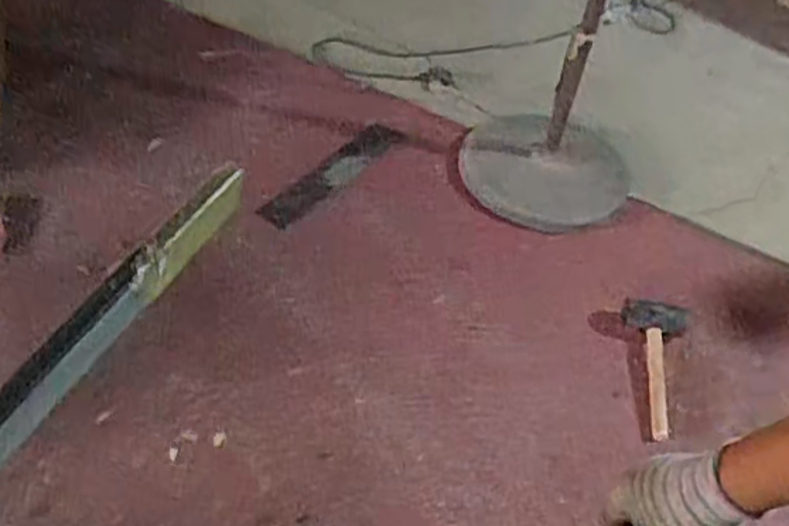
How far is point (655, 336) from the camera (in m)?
1.675
